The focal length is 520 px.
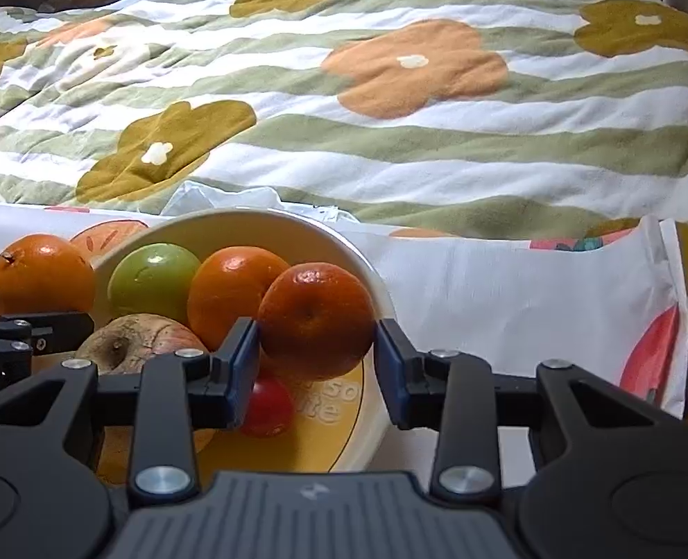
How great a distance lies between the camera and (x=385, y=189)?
59.5cm

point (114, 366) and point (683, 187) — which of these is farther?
point (683, 187)

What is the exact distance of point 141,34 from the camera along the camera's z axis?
1.023 m

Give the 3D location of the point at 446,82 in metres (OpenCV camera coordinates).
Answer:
(0.151, -0.279, 0.694)

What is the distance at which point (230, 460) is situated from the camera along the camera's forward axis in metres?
0.231

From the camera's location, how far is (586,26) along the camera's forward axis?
0.722 meters

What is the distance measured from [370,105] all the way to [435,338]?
51.0cm

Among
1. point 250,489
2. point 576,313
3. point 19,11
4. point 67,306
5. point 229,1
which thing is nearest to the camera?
point 250,489

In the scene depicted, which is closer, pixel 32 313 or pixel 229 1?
pixel 32 313

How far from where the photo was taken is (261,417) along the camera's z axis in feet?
0.723

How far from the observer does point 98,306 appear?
0.283m

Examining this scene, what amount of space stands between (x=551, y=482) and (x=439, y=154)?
0.587 metres

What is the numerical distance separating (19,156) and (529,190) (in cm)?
91.7

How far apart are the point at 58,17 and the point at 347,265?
1.468 m

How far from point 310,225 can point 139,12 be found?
1.140 m

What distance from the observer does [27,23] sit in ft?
3.948

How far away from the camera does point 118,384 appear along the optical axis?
0.297 feet

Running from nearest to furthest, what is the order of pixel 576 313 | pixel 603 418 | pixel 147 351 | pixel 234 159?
pixel 603 418 < pixel 147 351 < pixel 576 313 < pixel 234 159

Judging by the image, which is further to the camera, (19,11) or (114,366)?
(19,11)

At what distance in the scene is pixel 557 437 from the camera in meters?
0.076

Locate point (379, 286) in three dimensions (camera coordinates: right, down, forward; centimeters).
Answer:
(1.5, 0.3, 21.6)

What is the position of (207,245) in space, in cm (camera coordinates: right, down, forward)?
(-8.1, -1.9, 29.9)

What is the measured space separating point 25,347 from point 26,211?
1.022ft
